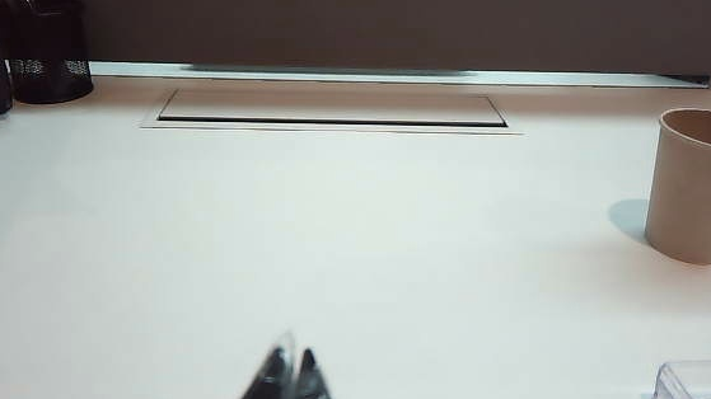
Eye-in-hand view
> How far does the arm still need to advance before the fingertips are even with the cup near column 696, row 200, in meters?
0.254 meters ahead.
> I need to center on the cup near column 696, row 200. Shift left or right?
Looks like right.
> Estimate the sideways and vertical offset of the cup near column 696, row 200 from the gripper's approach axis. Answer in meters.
Shift 0.238 meters right and 0.140 meters down.
